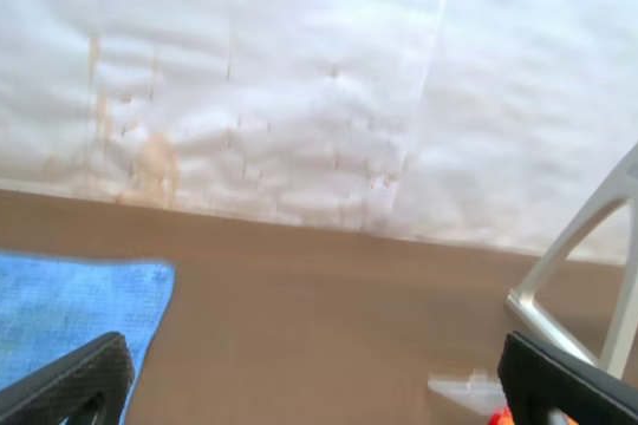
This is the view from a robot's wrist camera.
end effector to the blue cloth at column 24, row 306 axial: 19 cm.
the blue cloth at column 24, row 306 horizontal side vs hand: Left.
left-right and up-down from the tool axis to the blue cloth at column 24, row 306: Left: 28 cm, down: 16 cm.
